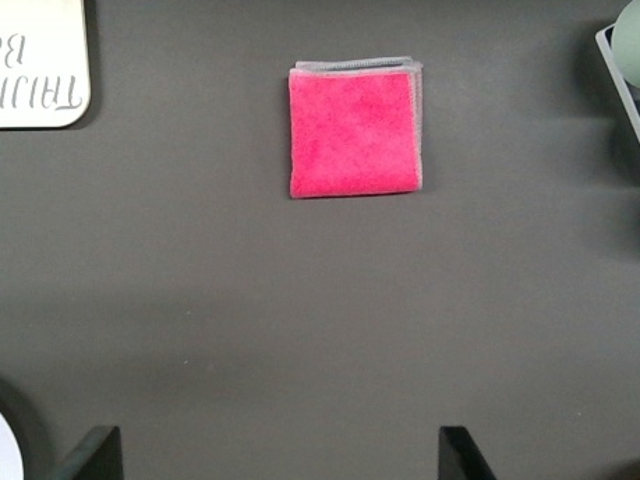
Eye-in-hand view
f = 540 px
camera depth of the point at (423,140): 0.509 meters
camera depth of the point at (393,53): 0.498 meters
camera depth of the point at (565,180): 0.514 meters
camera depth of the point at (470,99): 0.504 meters
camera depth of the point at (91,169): 0.516 meters
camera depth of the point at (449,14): 0.493 meters
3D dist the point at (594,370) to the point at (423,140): 0.289 meters
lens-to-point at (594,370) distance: 0.543 meters
